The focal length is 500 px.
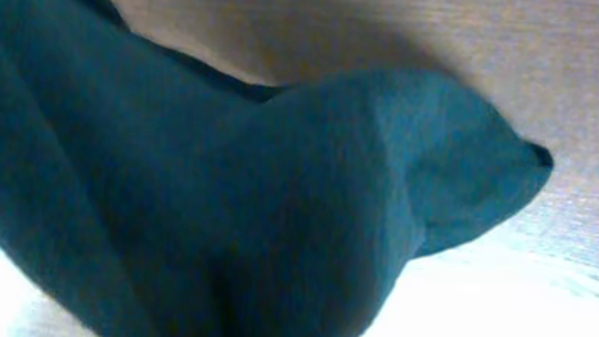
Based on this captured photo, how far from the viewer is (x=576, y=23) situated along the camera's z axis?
365mm

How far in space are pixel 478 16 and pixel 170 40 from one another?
224 millimetres

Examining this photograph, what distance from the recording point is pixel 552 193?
1.239 ft

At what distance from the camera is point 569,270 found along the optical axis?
0.384 meters

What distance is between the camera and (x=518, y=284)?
0.386 m

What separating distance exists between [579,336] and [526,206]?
0.101m

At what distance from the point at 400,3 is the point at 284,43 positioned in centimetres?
8.7

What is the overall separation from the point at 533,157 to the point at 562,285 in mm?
94

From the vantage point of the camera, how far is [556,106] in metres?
0.371

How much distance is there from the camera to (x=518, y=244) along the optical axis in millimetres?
382

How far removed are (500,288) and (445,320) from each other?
4.5 cm

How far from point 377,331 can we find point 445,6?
0.243m

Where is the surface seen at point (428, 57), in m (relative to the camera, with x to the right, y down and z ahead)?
(0.090, -0.080, 0.370)

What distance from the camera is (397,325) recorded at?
39.2cm

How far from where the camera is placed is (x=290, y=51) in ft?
1.218

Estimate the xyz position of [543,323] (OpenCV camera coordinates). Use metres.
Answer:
(0.171, 0.110, 0.389)

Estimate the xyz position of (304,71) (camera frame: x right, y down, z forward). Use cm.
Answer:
(0.2, -7.3, 37.3)

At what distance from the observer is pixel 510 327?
0.390 metres
